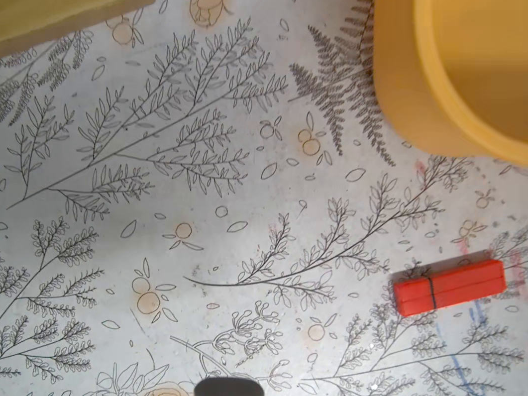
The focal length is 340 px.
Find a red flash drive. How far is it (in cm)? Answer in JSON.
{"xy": [477, 280], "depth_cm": 17.4}
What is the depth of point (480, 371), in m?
0.186
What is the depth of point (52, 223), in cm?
18.0
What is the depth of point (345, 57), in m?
0.168
